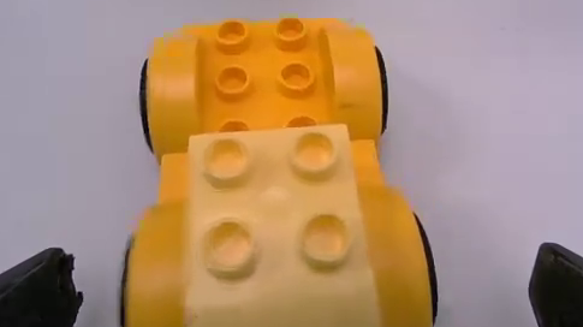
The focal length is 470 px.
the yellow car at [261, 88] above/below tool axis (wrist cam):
2.2 centimeters up
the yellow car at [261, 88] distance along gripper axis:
4.2 centimeters
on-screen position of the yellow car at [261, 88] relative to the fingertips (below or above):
Above
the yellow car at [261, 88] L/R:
Left
